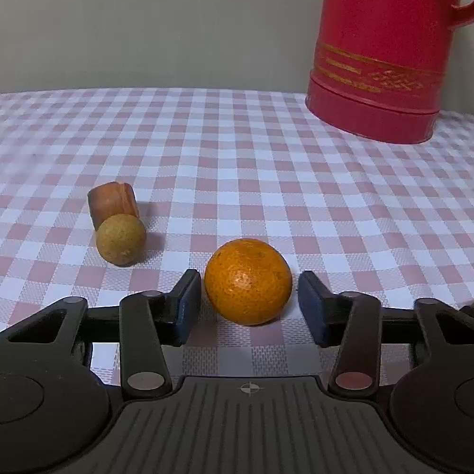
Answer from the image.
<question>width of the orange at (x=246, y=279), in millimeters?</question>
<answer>approx. 37 mm</answer>
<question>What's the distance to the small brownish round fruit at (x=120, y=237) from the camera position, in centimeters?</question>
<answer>approx. 16.3 cm</answer>
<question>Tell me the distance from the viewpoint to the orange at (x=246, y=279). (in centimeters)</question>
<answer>approx. 13.9 cm</answer>
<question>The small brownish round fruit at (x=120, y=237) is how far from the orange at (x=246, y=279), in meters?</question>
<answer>approx. 0.067 m</answer>
